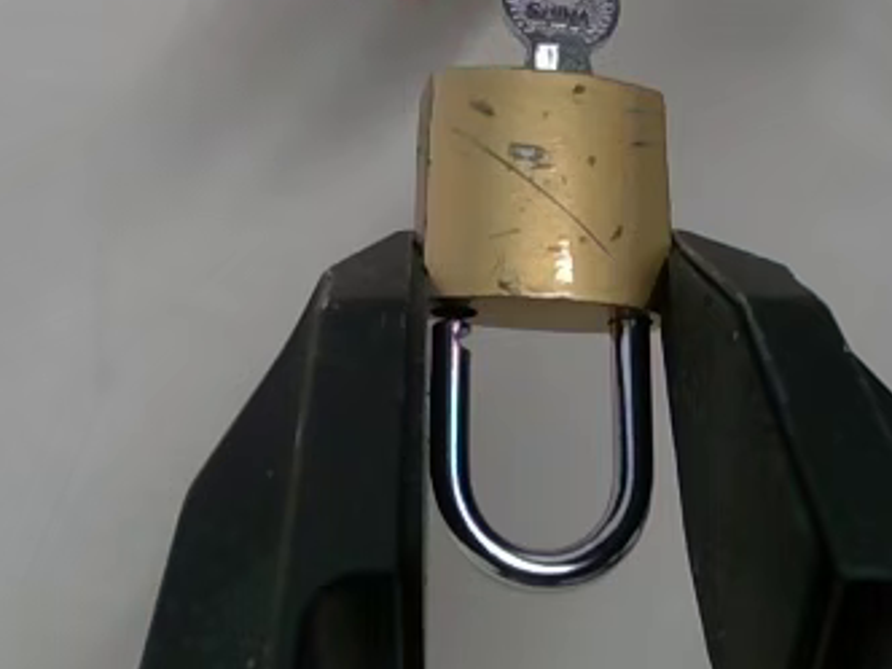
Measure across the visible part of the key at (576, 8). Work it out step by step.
Physical span ≈ 1.2 cm
Opposite edges: (503, 8), (619, 8)
Span in pixels = 619 - 503 = 116 px
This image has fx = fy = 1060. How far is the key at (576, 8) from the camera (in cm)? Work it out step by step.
Depth = focal length × physical span / span in pixels = 1060 × 1.2 / 116 = 11.0 cm
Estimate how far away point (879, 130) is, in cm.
20.6
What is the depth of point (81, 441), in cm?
16.1
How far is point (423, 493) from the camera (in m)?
0.068
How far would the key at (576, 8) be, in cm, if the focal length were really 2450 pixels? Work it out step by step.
Depth = focal length × physical span / span in pixels = 2450 × 1.2 / 116 = 25.3 cm
